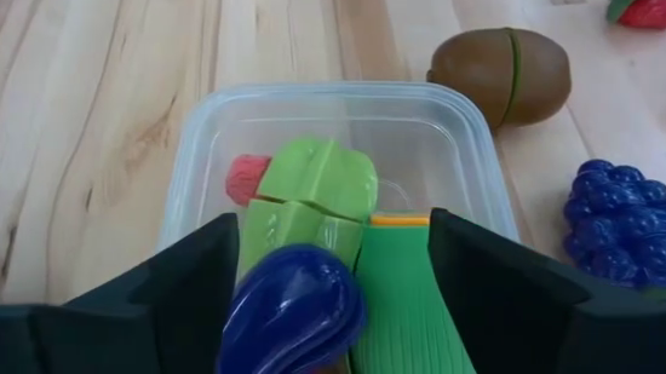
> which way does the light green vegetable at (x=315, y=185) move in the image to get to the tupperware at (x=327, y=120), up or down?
up
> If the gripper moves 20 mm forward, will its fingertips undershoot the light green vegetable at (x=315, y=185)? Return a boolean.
true
